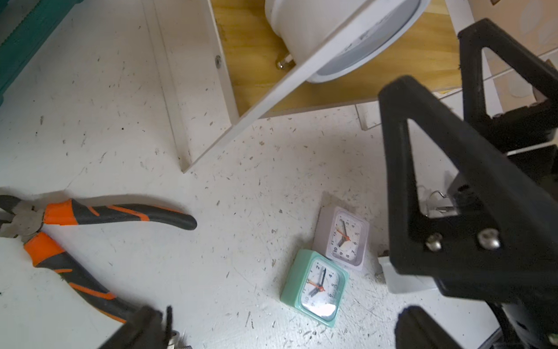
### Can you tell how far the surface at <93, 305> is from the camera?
237 mm

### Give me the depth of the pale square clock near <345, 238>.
364 mm

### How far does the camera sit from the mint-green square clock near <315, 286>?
325 mm

